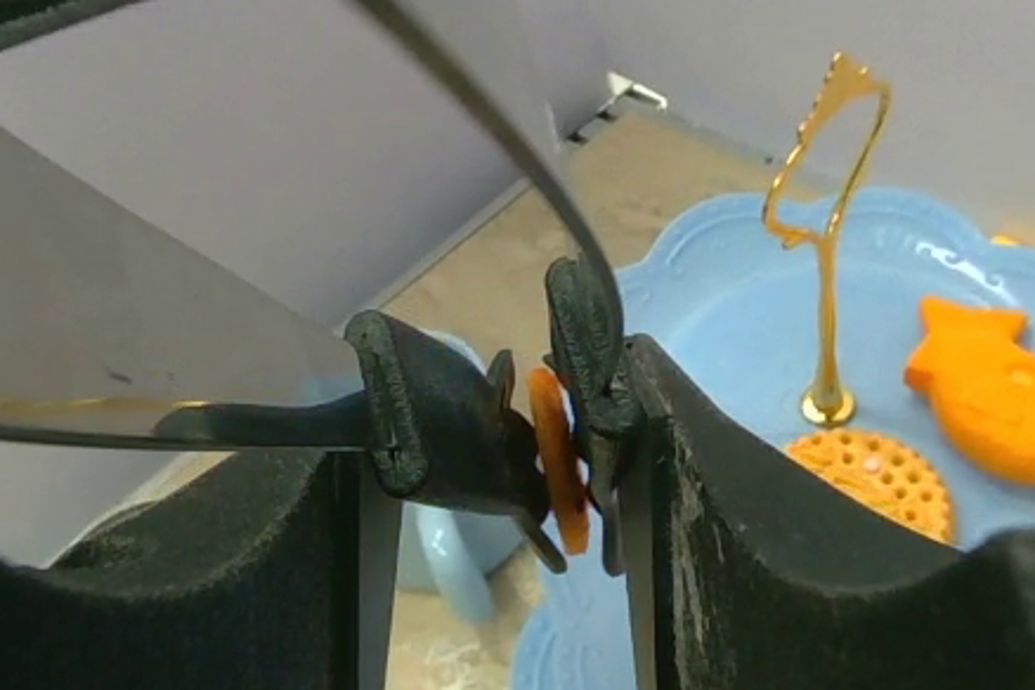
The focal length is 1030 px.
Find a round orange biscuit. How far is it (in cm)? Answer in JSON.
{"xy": [868, 466], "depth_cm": 25.3}
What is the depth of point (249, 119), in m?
0.596
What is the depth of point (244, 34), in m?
0.573
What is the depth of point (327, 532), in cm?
8.7
